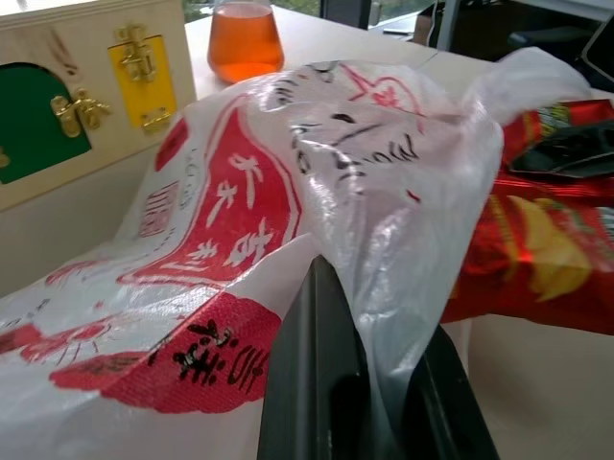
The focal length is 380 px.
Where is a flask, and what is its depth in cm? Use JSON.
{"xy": [243, 41], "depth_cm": 38.1}
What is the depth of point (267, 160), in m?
0.149
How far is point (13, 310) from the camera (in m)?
0.147
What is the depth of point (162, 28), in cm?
26.7
